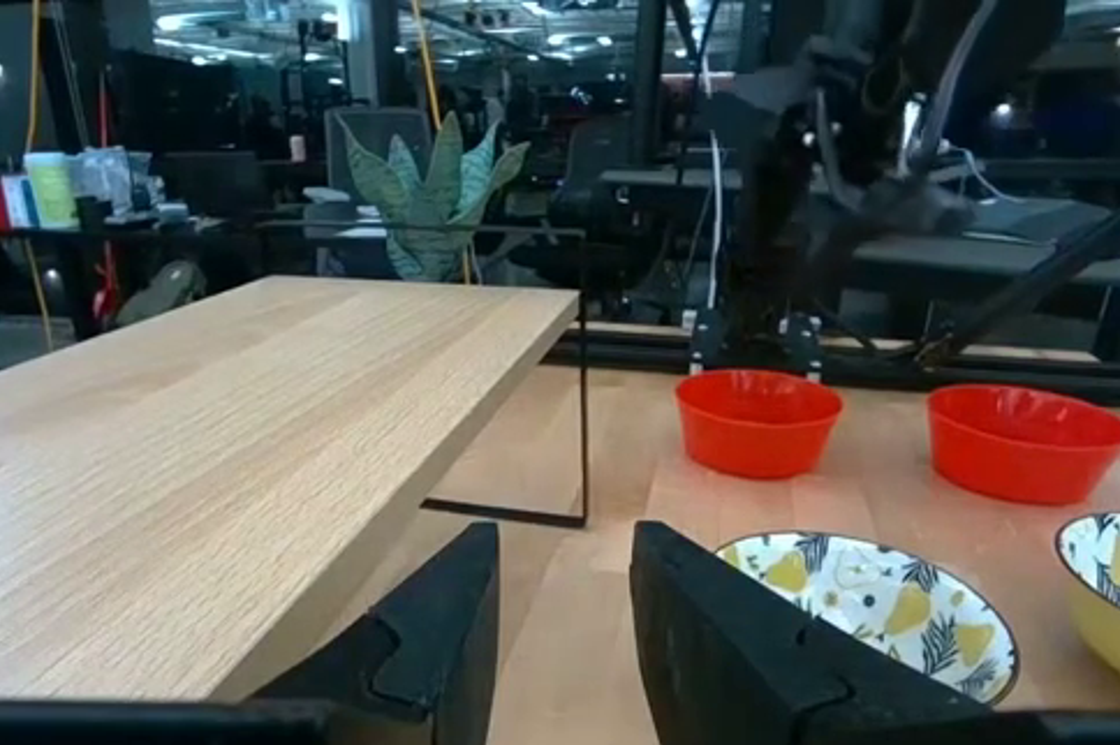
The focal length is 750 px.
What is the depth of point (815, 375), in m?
0.717
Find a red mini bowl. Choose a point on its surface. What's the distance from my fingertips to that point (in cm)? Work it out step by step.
Where the fingertips would meet: pixel (571, 555), depth ≈ 11.0 cm
Red mini bowl: pixel (755, 438), depth ≈ 52.3 cm
Ahead = object depth - fingertip depth = 52.3 - 11.0 = 41.3 cm
Right of the fingertips ≈ 16.7 cm
Down from the fingertips ≈ -0.9 cm
Total distance = sqrt(ahead^2 + right^2 + down^2) = sqrt(41.3^2 + 16.7^2 + (-0.9)^2) = 44.6 cm
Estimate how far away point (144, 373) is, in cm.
30.2
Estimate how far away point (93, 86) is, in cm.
308.1
